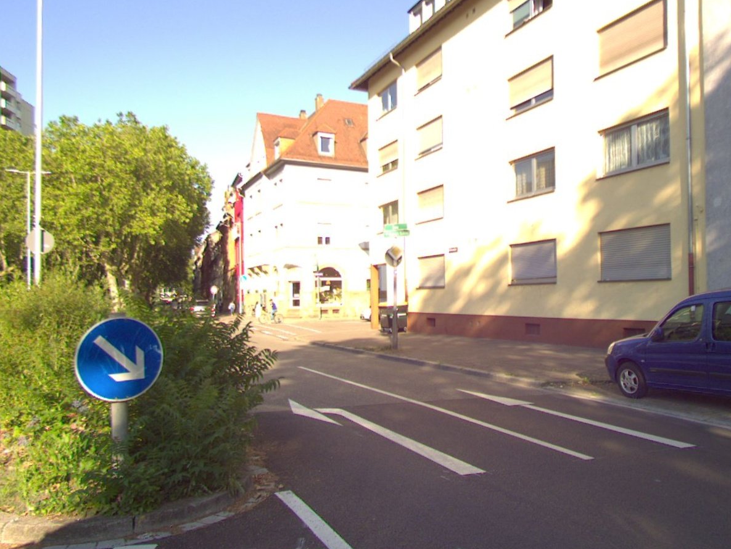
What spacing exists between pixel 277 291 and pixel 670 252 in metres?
36.9

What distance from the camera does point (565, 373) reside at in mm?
12278

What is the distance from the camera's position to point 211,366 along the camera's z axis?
5.62 meters

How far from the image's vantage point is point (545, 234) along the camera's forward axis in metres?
18.5

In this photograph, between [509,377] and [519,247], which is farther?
[519,247]

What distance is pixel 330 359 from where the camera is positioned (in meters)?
17.9

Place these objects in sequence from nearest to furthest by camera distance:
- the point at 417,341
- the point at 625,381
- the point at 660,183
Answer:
the point at 625,381, the point at 660,183, the point at 417,341

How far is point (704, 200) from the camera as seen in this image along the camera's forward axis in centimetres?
1325

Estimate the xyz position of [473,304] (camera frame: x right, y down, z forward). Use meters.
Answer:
(4.00, 1.06, 22.38)

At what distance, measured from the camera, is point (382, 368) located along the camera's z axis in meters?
15.2

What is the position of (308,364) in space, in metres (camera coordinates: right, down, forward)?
(-1.43, 2.26, 16.15)

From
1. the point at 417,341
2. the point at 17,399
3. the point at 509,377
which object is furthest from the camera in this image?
the point at 417,341

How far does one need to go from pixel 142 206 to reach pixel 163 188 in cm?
274

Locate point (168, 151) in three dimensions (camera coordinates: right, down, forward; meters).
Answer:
(-14.63, -8.96, 48.32)

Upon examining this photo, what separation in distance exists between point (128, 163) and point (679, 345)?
41.1 m

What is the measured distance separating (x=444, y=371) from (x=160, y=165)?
35.0 metres

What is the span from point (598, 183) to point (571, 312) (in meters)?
3.67

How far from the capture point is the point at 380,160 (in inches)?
1203

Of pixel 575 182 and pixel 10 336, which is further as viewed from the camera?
pixel 575 182

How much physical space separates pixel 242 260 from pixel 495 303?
43349 millimetres

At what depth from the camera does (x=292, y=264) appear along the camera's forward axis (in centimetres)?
4654

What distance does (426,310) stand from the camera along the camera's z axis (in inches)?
1012
